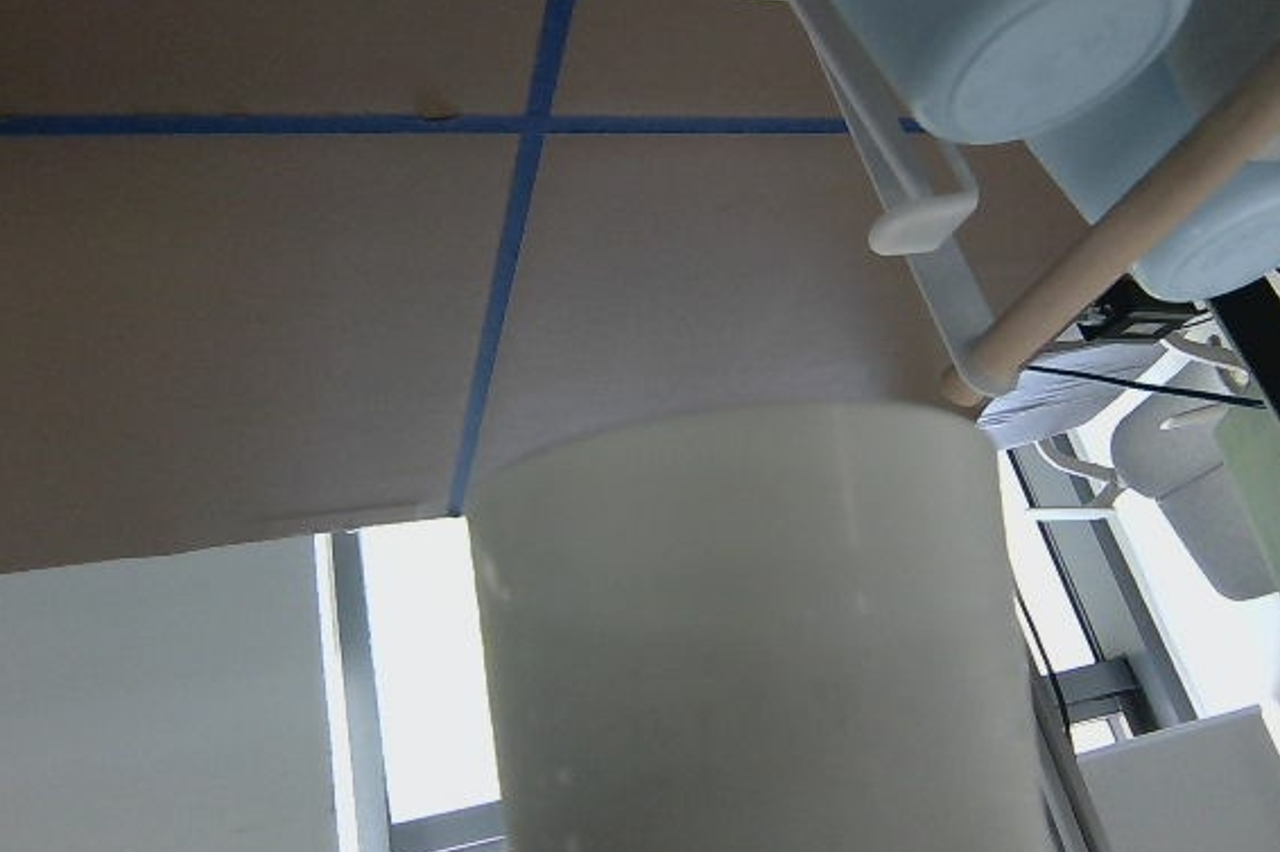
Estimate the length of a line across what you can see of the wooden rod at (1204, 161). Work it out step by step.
Real size: about 1.2 cm
Opposite edges: (1184, 140), (1225, 182)
Size in the image = sqrt((1225 - 1184)^2 + (182 - 140)^2) = 59 px
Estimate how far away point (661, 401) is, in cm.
66.2
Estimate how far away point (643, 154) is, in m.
0.448
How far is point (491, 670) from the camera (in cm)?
11.6
